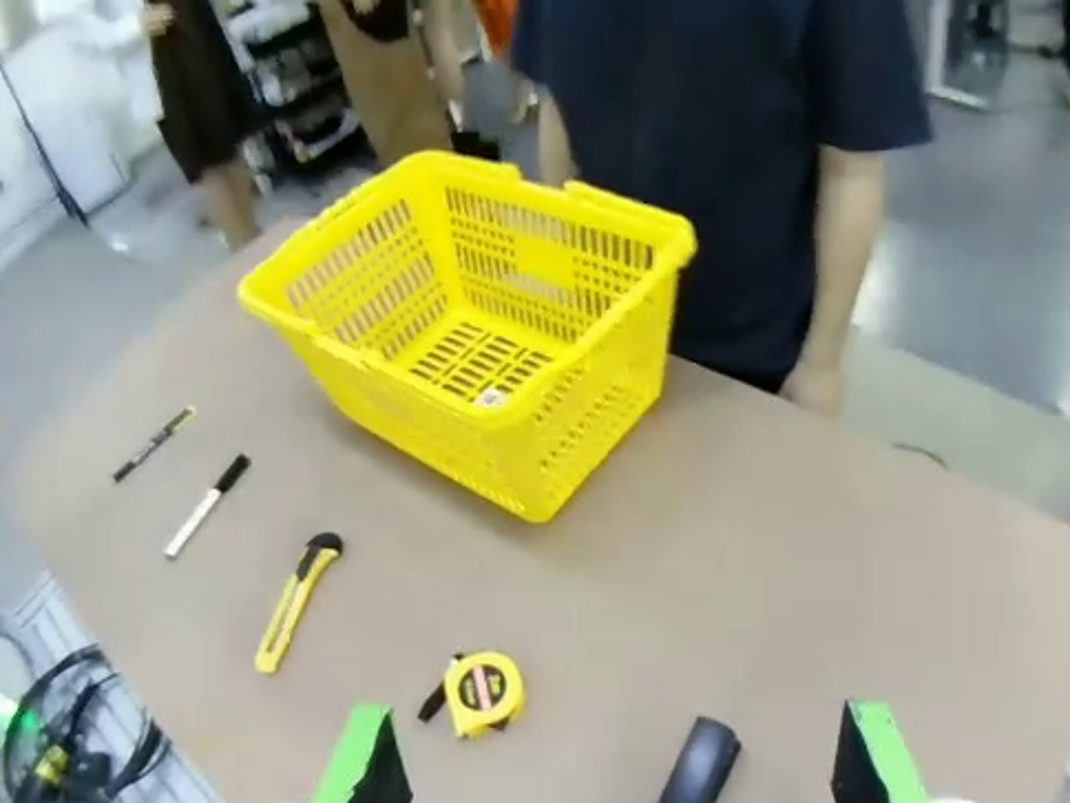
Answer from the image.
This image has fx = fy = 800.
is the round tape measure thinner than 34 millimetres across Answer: no
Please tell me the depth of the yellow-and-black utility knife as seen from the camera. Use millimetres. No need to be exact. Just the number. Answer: 670
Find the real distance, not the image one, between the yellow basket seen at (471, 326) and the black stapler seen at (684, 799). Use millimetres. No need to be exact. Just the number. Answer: 571
